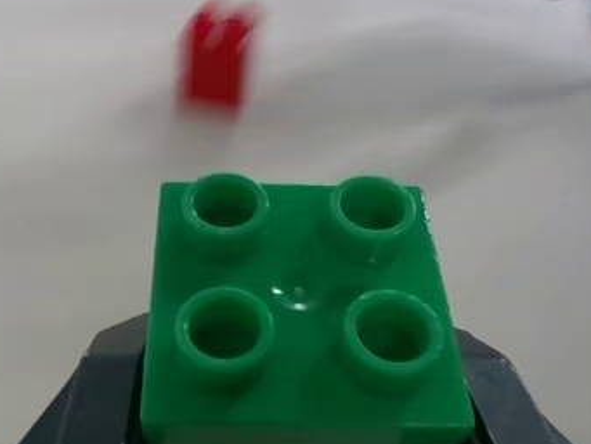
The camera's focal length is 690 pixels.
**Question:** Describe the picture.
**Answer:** A green toy brick with four hollow studs sits between dark gripper fingers, with a blurry red block behind it on a whitish surface.

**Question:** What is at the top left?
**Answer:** A blurry red block

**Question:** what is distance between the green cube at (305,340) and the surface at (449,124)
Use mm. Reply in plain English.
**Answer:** The segment joining the green cube at (305,340) and the surface at (449,124) has a length of 285 millimeters.

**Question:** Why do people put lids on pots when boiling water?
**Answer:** A lid traps heat, so the water boils sooner and uses less energy.

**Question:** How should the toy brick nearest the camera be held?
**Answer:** Grip it firmly by its flat sides and keep it level, leaving the studs on top clear.

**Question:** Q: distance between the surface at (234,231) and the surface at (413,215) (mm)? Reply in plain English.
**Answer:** The 3D distance between the surface at (234,231) and the surface at (413,215) comes to 20 millimeters.

